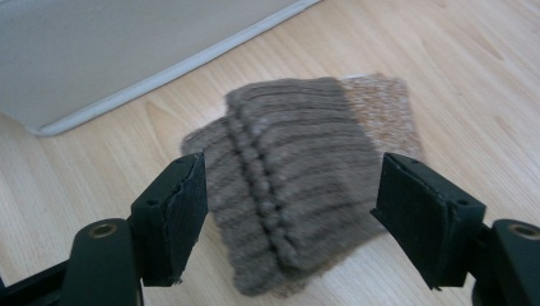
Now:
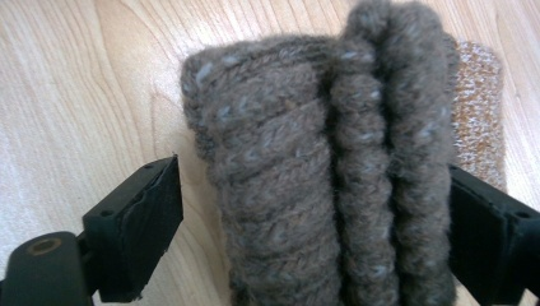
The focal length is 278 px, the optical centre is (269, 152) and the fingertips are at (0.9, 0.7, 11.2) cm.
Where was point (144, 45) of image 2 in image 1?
[179, 131]
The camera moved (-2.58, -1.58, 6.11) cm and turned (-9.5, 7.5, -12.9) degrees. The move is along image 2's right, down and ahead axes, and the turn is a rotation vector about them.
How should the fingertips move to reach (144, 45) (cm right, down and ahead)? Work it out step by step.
Match in image 1: (179, 131)
Lens distortion: small
With the camera's turn undone = (179, 131) rotated by (9.5, -7.5, 12.9) degrees = (146, 56)
Parallax in y = 56 − 45 = 11 px
Pixels from centre = 56 − 152 = -96 px
Depth = (focal length × move down − pixels from centre × move ahead) / parallax = (278 × (-1.58) − (-96) × 6.11) / 11 = (-439.24 − (-586.56)) / 11 = 147.32 / 11 = 13.4 cm
Right of the camera = (x − centre x) × depth / focal length = (144 − 269) × 13.4 / 278 = -6.0 cm
Down from the camera = (y − centre y) × depth / focal length = (45 − 152) × 13.4 / 278 = -5.2 cm
Offset = (right, down, depth) − fingertips = (-6.0, -5.2, 13.4) − (0.9, 0.7, 11.2) = (-6.9, -5.9, 2.2) cm
If I closed now, would that point be between the fingertips? no
